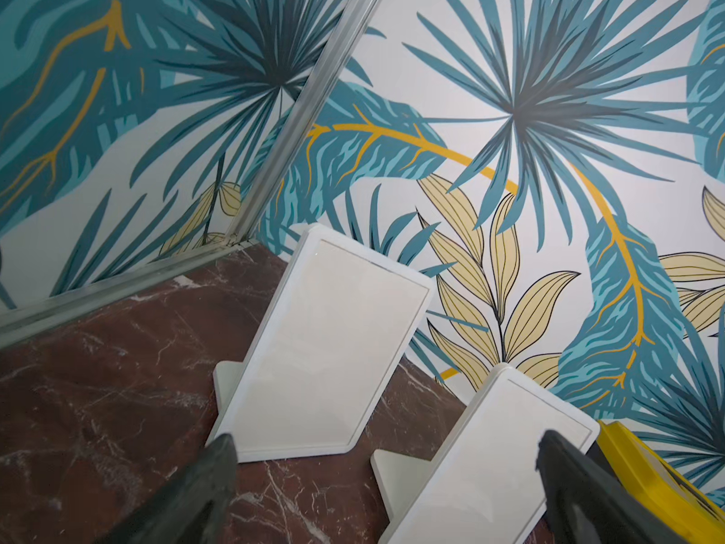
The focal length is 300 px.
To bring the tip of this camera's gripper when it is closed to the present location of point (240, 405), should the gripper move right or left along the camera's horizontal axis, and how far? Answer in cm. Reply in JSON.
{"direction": "left", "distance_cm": 11.2}

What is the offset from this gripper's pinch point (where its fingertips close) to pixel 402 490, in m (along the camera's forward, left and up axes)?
(0.262, -0.041, -0.192)

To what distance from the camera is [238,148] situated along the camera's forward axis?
19.38 inches

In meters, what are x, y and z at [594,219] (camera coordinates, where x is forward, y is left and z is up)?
(0.531, -0.434, 0.092)

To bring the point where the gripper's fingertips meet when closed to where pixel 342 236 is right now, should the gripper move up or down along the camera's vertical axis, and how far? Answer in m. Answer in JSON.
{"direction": "up", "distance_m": 0.078}

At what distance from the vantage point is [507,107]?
0.510m

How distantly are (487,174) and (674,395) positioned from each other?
594 mm

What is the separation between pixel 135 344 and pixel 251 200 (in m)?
0.350

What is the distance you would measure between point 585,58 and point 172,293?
0.703m

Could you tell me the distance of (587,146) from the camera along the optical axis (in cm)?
50.3

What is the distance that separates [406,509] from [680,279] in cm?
64.6

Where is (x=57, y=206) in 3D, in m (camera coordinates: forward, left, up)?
(0.304, 0.278, 0.056)

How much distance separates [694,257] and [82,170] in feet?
2.971

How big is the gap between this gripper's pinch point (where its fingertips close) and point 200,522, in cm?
5.3

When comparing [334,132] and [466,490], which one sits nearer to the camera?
[466,490]

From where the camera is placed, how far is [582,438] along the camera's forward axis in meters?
0.321

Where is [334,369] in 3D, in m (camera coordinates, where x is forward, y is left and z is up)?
(0.314, 0.027, -0.093)

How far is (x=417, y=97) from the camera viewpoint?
532 millimetres

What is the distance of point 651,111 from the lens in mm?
472

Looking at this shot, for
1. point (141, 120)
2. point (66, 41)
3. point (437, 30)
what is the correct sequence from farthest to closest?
point (437, 30)
point (141, 120)
point (66, 41)

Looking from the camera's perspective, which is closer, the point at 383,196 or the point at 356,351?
the point at 356,351

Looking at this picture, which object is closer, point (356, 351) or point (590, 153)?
point (356, 351)

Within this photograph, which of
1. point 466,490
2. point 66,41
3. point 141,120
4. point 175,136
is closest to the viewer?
point 66,41

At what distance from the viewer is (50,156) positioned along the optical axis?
26.9 centimetres

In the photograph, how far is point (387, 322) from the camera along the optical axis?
1.073ft

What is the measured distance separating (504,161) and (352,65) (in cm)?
31.5

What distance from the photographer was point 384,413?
465 mm
